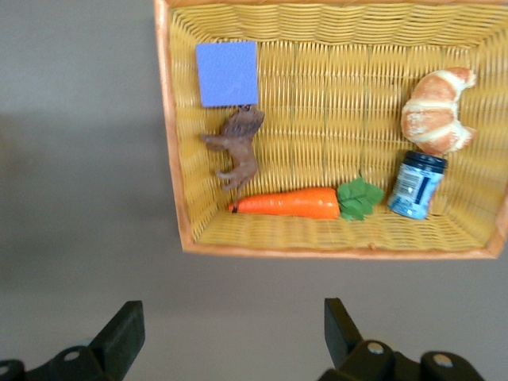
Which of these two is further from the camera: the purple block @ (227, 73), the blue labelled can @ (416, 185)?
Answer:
The blue labelled can
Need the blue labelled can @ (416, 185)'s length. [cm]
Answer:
7.6 centimeters
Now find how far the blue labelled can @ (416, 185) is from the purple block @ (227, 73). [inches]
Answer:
10.0 inches
